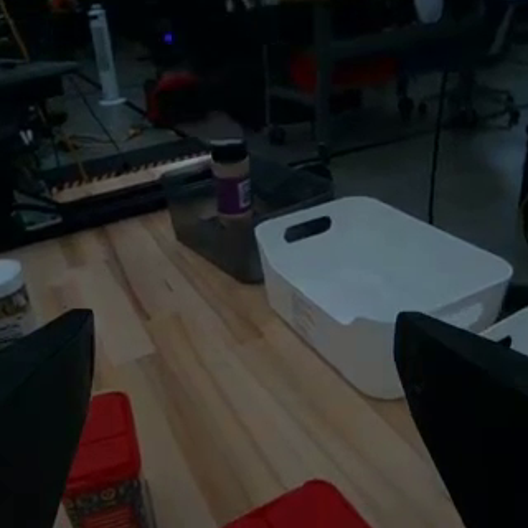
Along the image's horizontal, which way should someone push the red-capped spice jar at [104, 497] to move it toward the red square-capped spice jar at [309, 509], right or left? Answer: right
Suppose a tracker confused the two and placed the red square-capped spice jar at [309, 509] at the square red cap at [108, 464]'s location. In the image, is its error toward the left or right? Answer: left
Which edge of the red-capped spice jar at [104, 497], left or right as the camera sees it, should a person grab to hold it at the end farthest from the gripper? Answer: left
